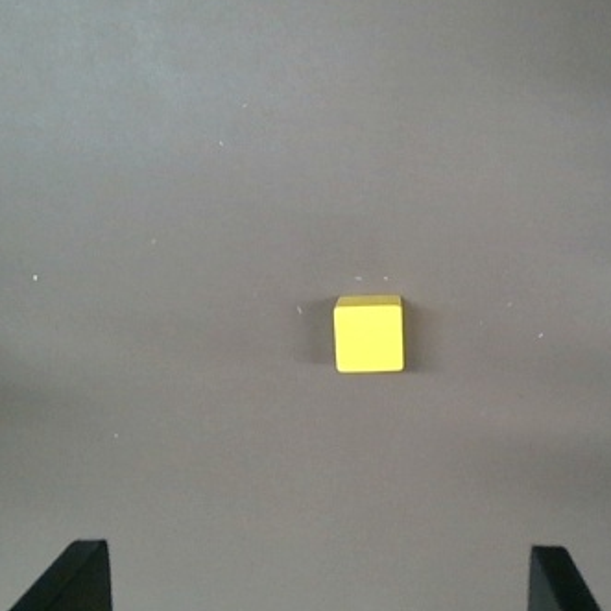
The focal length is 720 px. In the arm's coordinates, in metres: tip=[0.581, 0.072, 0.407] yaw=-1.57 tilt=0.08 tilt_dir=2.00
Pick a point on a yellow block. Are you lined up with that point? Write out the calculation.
Yellow block: pixel (370, 335)
Spot straight below the gripper: (389, 312)
Offset right in the image ≈ -0.014 m
Offset up in the image ≈ -0.017 m
Image right, in the arm's axes = (cos(yaw), sin(yaw)) = (cos(-1.57), sin(-1.57)) = (0.001, -1.000)
Image up, in the arm's axes = (-sin(yaw), cos(yaw)) = (1.000, 0.001)
Move = offset right × image right + offset up × image up = -0.014 × (0.001, -1.000) + (-0.017) × (1.000, 0.001) = (-0.017, 0.014) m
Target = tip + move = (0.581, 0.072) + (-0.017, 0.014) = (0.564, 0.086) m
Length of the move = √((-0.017)² + 0.014²) = 0.022 m
Lined up (within 0.02 m)? 0.022 ≥ 0.02, so no
